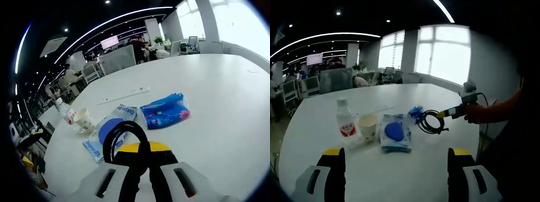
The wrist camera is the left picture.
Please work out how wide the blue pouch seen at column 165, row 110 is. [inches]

I'd say 3.3 in.

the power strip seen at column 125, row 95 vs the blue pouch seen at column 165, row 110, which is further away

It's the power strip.

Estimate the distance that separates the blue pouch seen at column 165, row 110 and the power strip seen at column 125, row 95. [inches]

roughly 10.5 in

